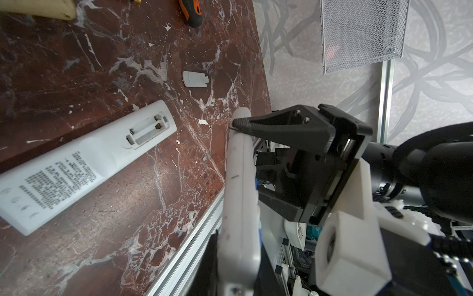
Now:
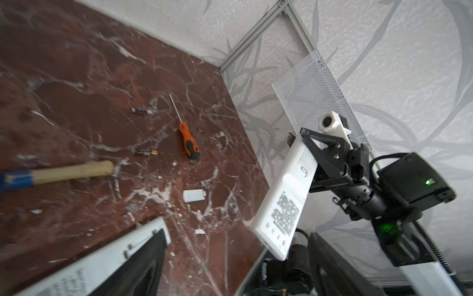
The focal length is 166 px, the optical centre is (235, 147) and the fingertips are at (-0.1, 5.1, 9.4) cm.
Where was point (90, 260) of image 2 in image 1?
[86, 143]
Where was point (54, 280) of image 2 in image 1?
[45, 163]
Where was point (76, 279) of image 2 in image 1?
[75, 163]
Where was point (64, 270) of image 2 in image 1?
[54, 152]
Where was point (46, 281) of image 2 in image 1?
[35, 164]
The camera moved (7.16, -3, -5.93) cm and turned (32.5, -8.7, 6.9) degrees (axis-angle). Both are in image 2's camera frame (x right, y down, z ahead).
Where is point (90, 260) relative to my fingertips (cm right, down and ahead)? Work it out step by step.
Match in image 1: (86, 143)
Lens distortion: small
Without the rotation = (86, 143) rotated by (-32.5, 8.7, -6.9) degrees = (111, 260)
Parallax in x = 111 - 90 = 21 px
Pixels from centre = 111 - 235 = -124 px
Depth = (focal length × move right - pixels from centre × move ahead) / parallax = (166 × 7.16 - (-124) × (-5.93)) / 21 = (1188.56 - 735.32) / 21 = 453.24 / 21 = 21.6 cm
Right of the camera ≈ -18.9 cm
Down from the camera ≈ 13.7 cm
Offset = (right, down, depth) - fingertips = (-18.9, 13.7, 21.6) - (-0.1, 5.1, 9.4) = (-18.8, 8.6, 12.2) cm
Between the fingers? no
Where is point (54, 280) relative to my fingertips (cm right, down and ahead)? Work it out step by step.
Match in image 1: (45, 163)
Lens distortion: small, but non-square pixels can throw off triangulation
Estimated depth ≈ 19.1 cm
Right of the camera ≈ -20.9 cm
Down from the camera ≈ 14.4 cm
Offset = (right, down, depth) - fingertips = (-20.9, 14.4, 19.1) - (-0.1, 5.1, 9.4) = (-20.8, 9.3, 9.7) cm
Between the fingers? no
